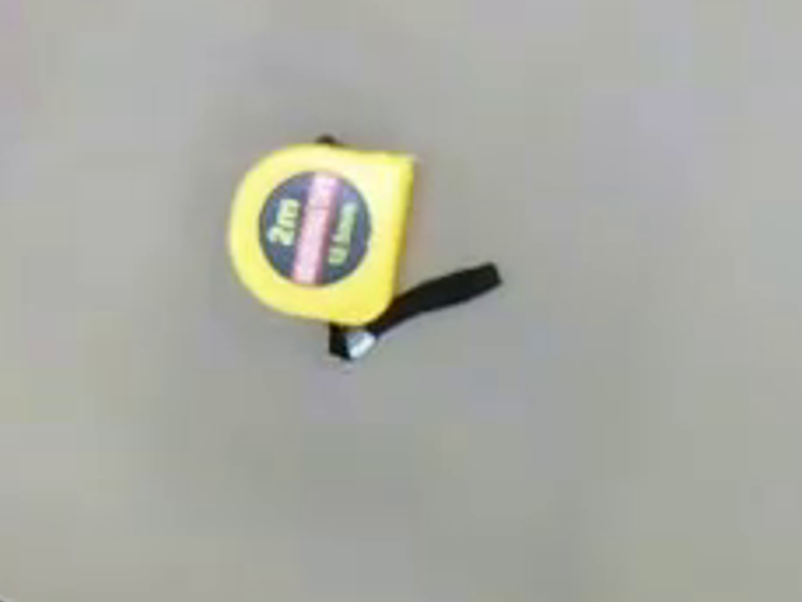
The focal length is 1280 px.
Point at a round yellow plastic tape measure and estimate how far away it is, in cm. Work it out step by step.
Location: (316, 229)
Opposite edges: (303, 315), (330, 145)
Apparent span = sqrt((330 - 303)^2 + (315 - 145)^2) = 172 px
Real span: about 5.8 cm
Distance from the camera = focal length * real span / apparent span = 1280 * 5.8 / 172 = 43.2 cm
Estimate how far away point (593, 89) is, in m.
0.421
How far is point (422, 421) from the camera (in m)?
0.452
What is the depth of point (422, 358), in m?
0.447
